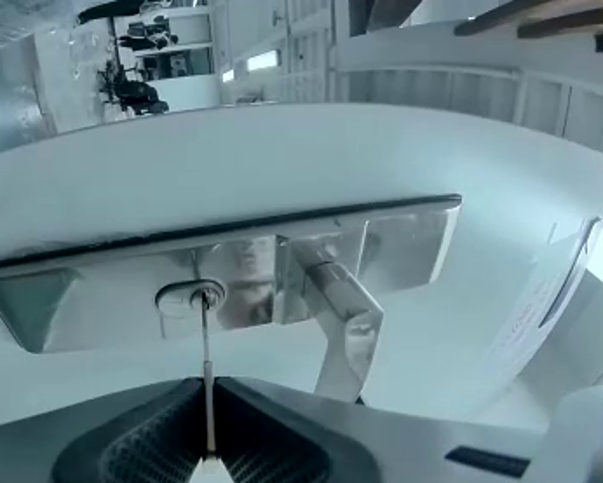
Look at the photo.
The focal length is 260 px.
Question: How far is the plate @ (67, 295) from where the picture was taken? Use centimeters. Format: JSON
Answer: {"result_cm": 10.5}

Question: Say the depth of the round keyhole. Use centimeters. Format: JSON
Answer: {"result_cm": 14.1}

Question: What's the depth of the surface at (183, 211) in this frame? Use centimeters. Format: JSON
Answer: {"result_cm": 12.5}

